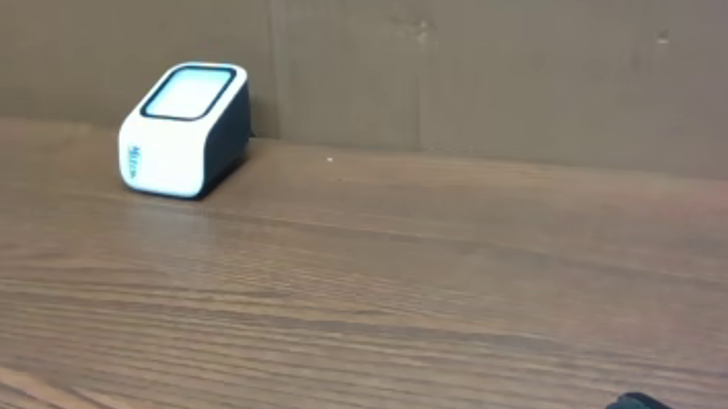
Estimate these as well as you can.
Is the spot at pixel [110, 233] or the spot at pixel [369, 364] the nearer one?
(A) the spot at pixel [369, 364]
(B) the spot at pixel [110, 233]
A
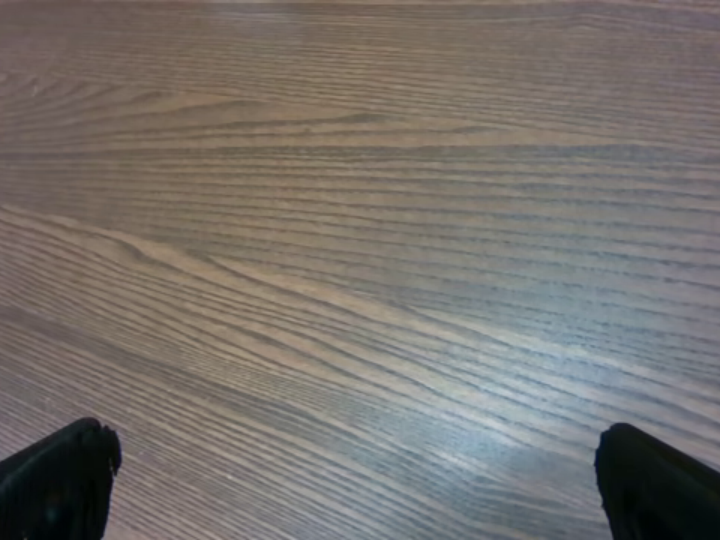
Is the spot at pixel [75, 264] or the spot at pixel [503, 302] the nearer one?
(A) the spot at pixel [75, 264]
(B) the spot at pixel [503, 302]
B
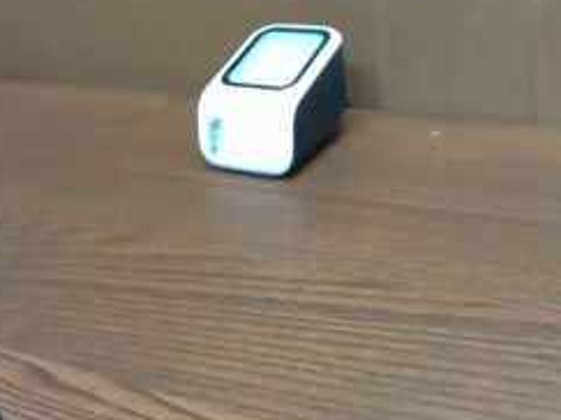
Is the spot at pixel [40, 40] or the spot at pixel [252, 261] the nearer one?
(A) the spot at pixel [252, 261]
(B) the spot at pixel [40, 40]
A
